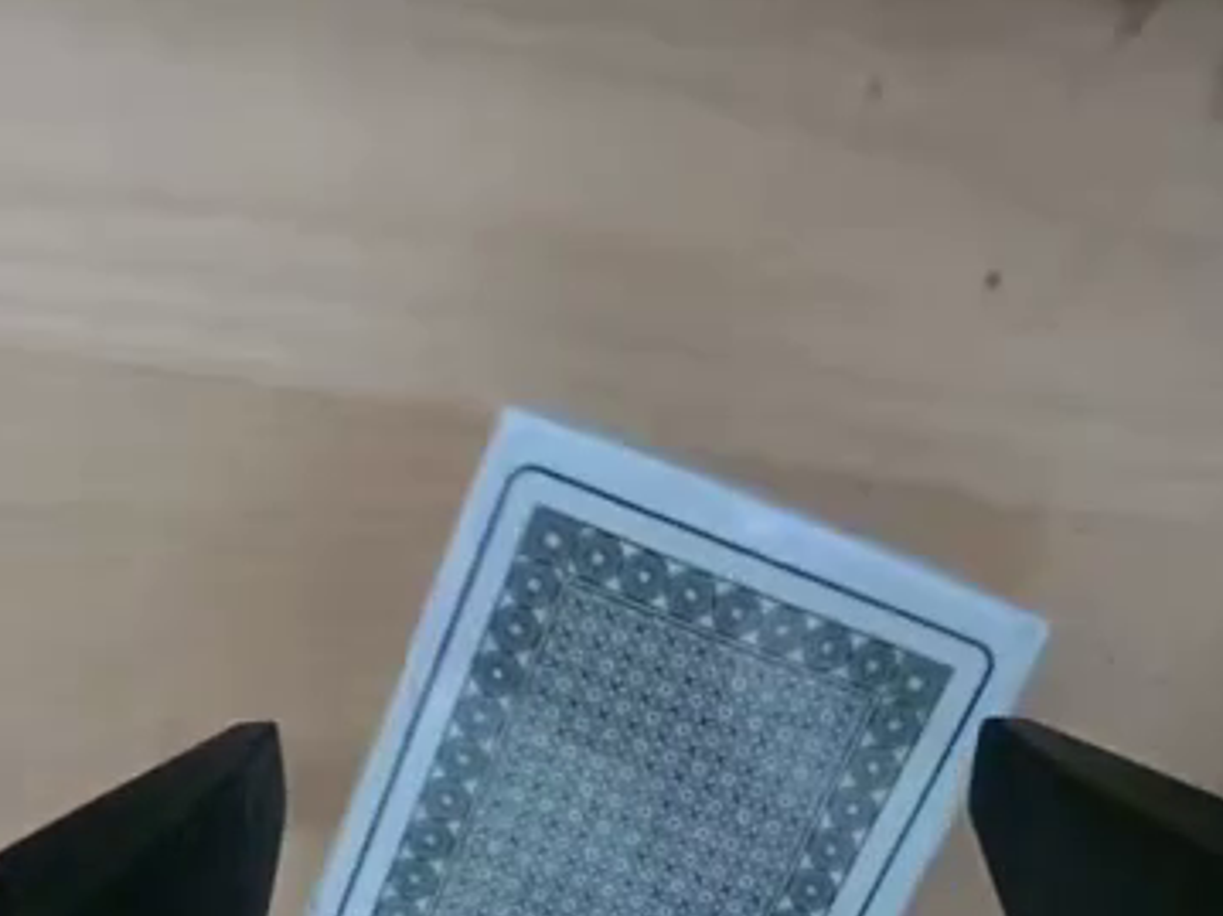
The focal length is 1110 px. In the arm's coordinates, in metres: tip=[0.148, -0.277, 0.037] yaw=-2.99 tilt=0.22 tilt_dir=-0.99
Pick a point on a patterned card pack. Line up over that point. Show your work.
Patterned card pack: at (659, 805)
Going straight down, the gripper lands at: (626, 700)
Offset right in the image ≈ 0.004 m
Offset up in the image ≈ -0.013 m
Image right, in the arm's axes = (cos(yaw), sin(yaw)) = (cos(-2.99), sin(-2.99)) = (-0.989, -0.151)
Image up, in the arm's axes = (-sin(yaw), cos(yaw)) = (0.151, -0.989)
Move = offset right × image right + offset up × image up = 0.004 × (-0.989, -0.151) + (-0.013) × (0.151, -0.989) = (-0.006, 0.012) m
Target = tip + move = (0.148, -0.277) + (-0.006, 0.012) = (0.142, -0.265) m
Length of the move = √((-0.006)² + 0.012²) = 0.013 m
Lined up before moving (within 0.02 m)? 0.013 < 0.02, so yes
